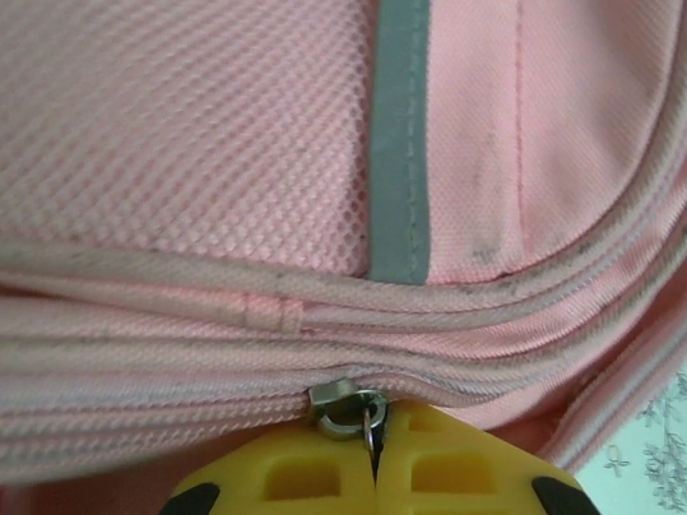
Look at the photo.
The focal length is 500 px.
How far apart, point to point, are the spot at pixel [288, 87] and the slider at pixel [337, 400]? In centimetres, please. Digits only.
5

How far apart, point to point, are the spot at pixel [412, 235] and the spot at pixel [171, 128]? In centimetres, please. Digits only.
4

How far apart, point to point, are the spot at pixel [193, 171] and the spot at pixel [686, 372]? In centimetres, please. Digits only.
22

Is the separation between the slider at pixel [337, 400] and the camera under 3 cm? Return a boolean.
False

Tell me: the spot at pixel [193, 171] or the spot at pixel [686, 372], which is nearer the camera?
spot at pixel [193, 171]

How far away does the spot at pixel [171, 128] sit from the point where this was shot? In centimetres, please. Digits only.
6

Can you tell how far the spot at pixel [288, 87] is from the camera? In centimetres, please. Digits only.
7

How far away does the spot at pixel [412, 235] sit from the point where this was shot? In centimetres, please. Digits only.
7

